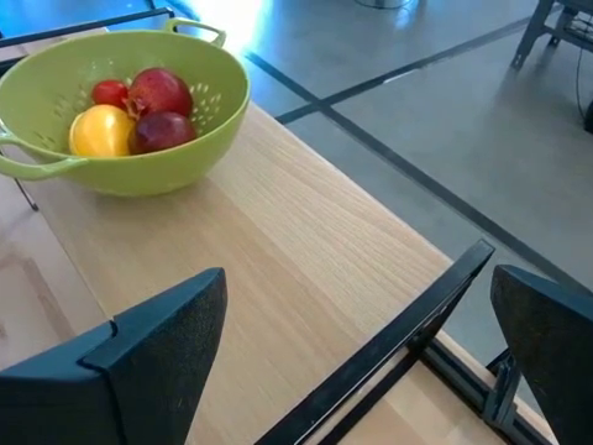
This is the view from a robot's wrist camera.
Input: In image terms, which way, right or left, should the gripper shift to go from the green colander over to the red fruit at [158, 94]?
Output: right
Input: If the arm was aimed at the green colander but stopped at the red fruit at [158, 94], on which side of its target did it miss, right or left?
Output: right
